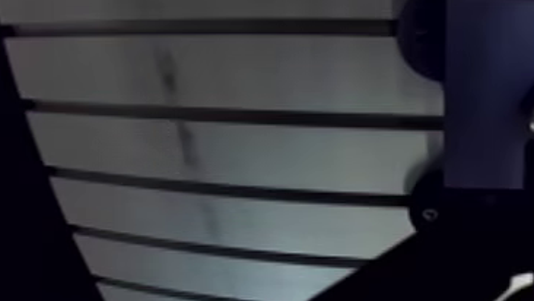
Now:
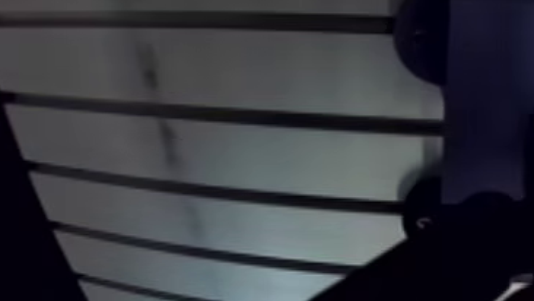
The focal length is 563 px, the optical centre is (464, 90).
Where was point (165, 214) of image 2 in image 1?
[182, 213]
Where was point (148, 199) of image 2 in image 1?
[165, 200]
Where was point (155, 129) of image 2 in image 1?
[173, 131]
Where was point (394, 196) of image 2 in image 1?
[401, 190]
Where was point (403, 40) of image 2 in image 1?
[406, 40]
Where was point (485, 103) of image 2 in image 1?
[481, 94]
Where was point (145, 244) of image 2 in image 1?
[162, 244]
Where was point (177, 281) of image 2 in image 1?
[193, 279]
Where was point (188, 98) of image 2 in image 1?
[205, 101]
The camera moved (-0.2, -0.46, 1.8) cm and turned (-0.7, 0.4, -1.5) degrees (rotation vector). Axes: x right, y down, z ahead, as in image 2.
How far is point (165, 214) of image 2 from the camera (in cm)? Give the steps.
Match in image 1: (182, 213)
Lens distortion: too large to triangulate
Depth by eye: about 28.9 cm
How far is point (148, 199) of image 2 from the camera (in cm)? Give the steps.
Match in image 1: (165, 200)
Lens distortion: too large to triangulate
Depth by eye: about 28.5 cm
